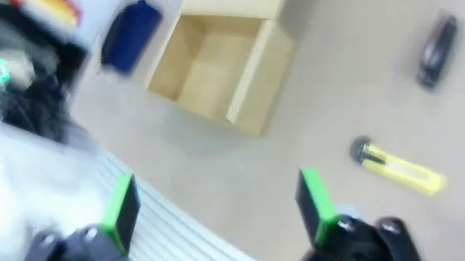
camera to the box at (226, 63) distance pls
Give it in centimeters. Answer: Roughly 61.1 centimeters
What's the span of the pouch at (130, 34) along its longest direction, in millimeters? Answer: Roughly 204 millimeters
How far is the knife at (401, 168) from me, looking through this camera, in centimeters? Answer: Roughly 35.1 centimeters
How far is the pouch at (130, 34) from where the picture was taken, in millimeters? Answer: Roughly 779 millimeters
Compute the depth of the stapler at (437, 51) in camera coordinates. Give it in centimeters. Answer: Roughly 32.7 centimeters
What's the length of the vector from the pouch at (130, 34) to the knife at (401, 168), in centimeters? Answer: Roughly 69.2 centimeters
